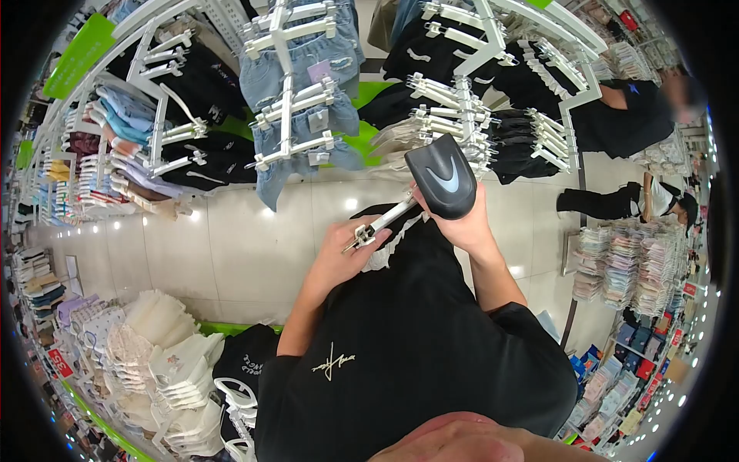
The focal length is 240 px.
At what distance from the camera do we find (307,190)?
1.497 m

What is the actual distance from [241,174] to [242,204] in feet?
2.126

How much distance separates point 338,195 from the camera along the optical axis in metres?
1.625

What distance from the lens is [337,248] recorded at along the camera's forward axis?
0.345 metres

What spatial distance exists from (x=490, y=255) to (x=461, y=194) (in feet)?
0.402

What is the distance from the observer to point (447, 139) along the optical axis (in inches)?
9.97

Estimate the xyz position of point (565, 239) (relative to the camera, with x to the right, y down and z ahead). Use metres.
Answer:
(1.959, 0.086, 1.699)

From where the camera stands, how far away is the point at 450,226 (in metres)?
0.297

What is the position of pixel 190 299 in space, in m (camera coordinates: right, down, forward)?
(-1.425, 0.563, 1.478)

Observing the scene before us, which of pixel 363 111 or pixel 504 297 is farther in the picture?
pixel 363 111

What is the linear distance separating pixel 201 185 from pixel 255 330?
79.9 centimetres

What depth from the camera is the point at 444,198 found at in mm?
262

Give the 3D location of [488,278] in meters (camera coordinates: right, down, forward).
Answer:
(0.201, 0.077, 0.345)

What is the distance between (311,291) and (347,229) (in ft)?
0.403

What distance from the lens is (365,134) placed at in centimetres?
126.5

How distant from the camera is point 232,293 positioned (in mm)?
1465

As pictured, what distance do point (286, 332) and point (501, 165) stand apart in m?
0.934

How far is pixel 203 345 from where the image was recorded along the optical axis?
0.896m

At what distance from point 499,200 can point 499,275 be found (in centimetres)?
140.6
